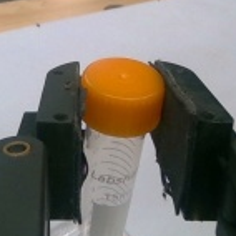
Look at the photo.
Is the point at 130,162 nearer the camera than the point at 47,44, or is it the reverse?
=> the point at 130,162
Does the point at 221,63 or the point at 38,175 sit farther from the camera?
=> the point at 221,63
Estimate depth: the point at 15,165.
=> approx. 66 mm
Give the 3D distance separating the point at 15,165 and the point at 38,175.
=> approx. 5 mm
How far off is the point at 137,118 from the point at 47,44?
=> approx. 302 mm
